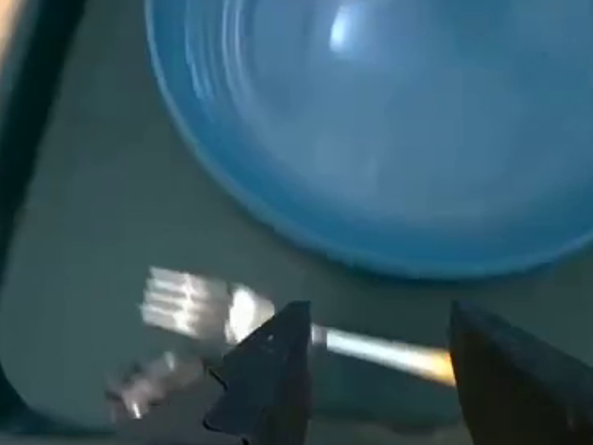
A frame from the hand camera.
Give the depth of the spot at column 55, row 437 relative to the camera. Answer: 244 millimetres.
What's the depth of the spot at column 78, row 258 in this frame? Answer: 272 millimetres.
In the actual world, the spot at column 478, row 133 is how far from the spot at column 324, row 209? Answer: 89 millimetres.
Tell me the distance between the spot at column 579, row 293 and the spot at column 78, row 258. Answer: 252 millimetres.
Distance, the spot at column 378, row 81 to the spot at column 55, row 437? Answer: 232 millimetres.
